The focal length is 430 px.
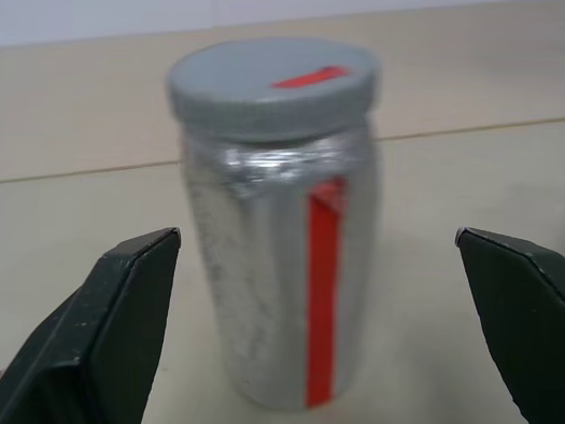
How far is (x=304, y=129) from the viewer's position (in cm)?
9.4

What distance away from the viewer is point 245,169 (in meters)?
0.096

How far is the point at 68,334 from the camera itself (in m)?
0.060

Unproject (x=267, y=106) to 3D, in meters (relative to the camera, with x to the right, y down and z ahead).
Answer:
(-0.003, -0.022, 0.090)

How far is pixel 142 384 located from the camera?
0.243 ft

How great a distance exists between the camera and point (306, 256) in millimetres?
109

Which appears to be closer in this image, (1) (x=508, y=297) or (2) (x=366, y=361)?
(1) (x=508, y=297)

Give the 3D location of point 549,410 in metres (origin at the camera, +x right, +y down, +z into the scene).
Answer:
(0.045, 0.033, 0.070)

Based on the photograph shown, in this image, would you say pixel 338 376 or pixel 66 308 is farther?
pixel 338 376

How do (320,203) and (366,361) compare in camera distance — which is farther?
(366,361)

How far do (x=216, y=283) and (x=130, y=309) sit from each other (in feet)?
0.185

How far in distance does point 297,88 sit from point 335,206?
30 mm

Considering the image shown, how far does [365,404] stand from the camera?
0.141m

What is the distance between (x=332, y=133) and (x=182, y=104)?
35mm

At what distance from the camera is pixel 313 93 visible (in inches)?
3.64

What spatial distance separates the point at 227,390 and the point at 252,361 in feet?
0.070

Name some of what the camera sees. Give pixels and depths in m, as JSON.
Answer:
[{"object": "jar", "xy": [278, 228], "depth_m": 0.102}]

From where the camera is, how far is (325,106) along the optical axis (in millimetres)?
94
